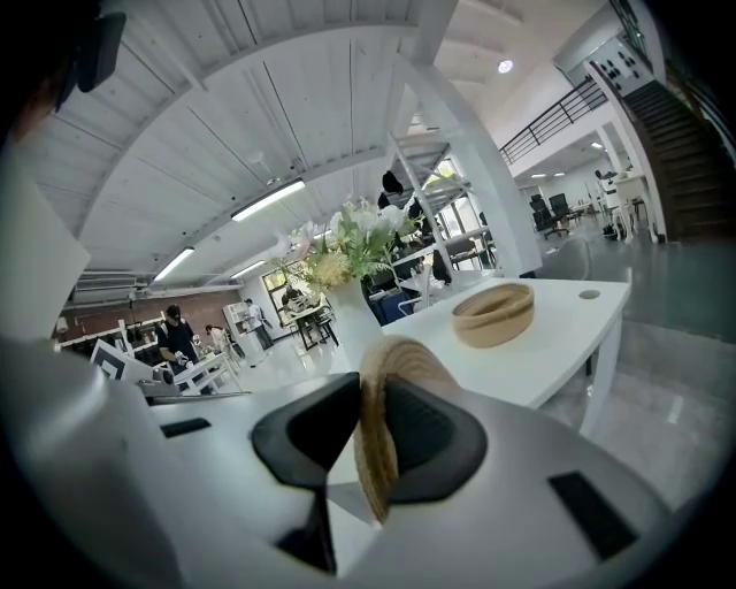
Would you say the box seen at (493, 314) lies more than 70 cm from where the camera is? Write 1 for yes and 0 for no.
0
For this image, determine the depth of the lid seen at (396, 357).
11.8 cm
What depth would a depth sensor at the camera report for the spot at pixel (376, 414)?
10.0 cm
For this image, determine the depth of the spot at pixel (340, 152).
222.9 cm
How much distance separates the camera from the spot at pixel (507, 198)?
95.0 cm
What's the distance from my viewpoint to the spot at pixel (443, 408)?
6.5 cm
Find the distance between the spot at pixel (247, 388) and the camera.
246.5 cm
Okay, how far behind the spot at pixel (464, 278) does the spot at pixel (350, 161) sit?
73.5 cm
